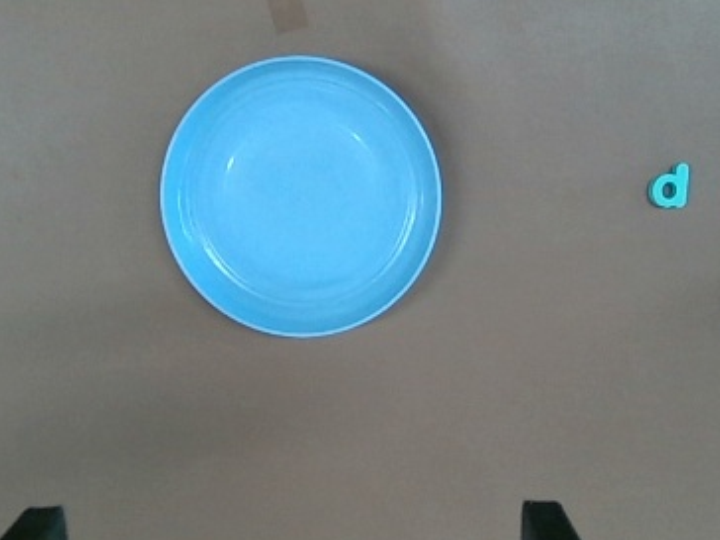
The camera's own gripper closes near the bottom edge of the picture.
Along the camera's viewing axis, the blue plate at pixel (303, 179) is 552 millimetres out.
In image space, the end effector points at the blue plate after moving up.
